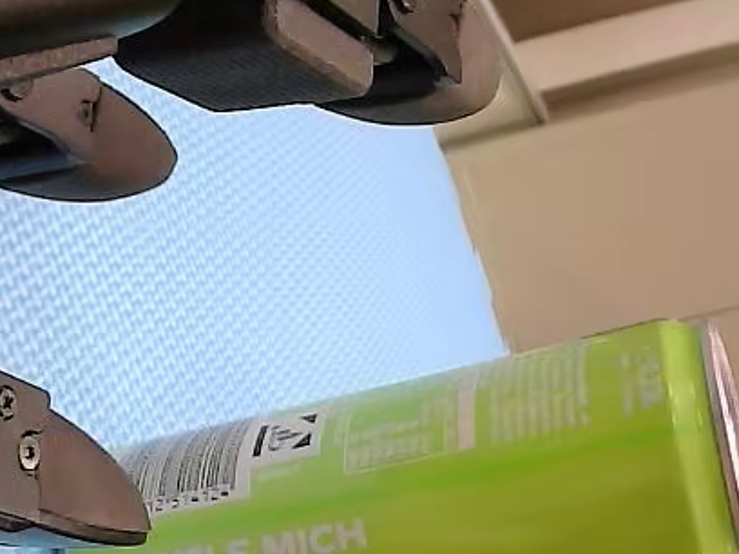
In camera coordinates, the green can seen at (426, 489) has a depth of 0.22 m.
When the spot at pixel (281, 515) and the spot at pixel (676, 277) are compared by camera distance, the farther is the spot at pixel (676, 277).
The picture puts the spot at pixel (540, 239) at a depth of 2.48 m.
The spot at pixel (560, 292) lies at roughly 2.48 m from the camera.
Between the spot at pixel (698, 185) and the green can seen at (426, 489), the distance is 2.27 m.
